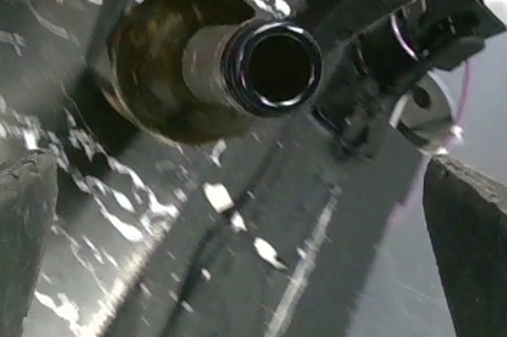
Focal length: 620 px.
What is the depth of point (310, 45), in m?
0.174
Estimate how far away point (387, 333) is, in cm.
47.6
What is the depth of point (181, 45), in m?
0.259
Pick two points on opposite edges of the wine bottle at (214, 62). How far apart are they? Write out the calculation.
Actual span ~ 6.8 cm
Edge pixels: (176, 140), (244, 1)
Span in pixels = sqrt((244 - 176)**2 + (140 - 1)**2) = 155 px
